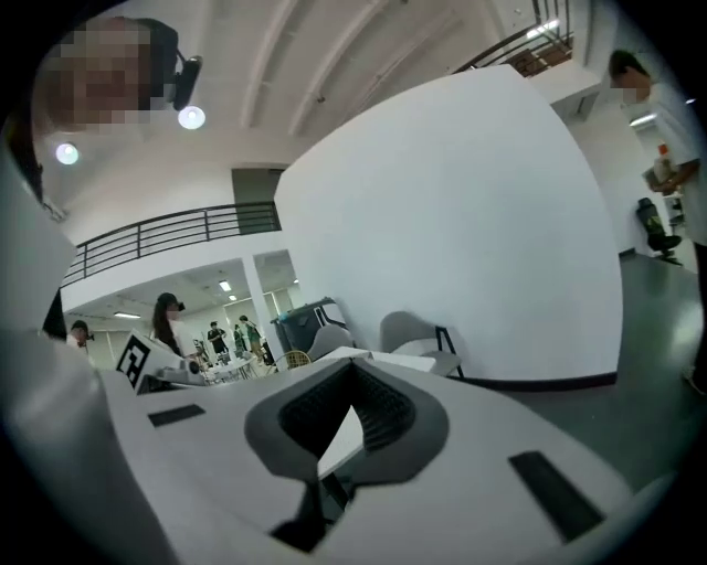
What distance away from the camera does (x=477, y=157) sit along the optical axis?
74.4 cm

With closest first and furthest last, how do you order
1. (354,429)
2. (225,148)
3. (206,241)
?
(354,429)
(206,241)
(225,148)

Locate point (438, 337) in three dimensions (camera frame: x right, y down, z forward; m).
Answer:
(0.652, 0.443, 1.178)

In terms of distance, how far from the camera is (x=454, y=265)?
1.06 metres

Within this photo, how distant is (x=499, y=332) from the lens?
2.910 feet

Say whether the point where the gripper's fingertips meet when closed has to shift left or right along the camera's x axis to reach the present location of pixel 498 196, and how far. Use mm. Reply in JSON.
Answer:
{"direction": "right", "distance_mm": 857}

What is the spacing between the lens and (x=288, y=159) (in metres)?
4.09

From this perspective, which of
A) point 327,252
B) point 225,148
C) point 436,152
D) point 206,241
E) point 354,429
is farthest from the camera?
point 225,148

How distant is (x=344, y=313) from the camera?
2248 mm

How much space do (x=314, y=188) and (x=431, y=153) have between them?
1.62 meters

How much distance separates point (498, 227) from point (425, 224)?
50.0 centimetres

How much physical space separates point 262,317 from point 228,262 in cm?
134.8

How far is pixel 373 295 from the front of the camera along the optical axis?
5.721ft

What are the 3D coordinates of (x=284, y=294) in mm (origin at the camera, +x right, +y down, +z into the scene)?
(-2874, 588, 6651)

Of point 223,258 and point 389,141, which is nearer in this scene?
point 389,141

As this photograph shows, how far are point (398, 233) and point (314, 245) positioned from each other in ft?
4.76

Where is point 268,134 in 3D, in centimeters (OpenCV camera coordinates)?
(-251.7, -435.3, 371.6)

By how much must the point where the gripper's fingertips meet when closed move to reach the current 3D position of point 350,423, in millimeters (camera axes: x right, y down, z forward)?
(-1, 364, 292)

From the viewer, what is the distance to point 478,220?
0.87 metres

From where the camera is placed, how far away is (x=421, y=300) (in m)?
1.33

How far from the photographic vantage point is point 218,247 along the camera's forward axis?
281.6 cm

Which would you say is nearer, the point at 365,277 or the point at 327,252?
the point at 365,277

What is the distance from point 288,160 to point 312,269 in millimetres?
3811

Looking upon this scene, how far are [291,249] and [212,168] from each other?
3231mm

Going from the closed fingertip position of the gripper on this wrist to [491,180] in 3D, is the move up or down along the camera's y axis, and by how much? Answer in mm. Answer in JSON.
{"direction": "up", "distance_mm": 645}

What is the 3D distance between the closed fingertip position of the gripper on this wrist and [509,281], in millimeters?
1184

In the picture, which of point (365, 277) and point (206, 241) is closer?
point (365, 277)
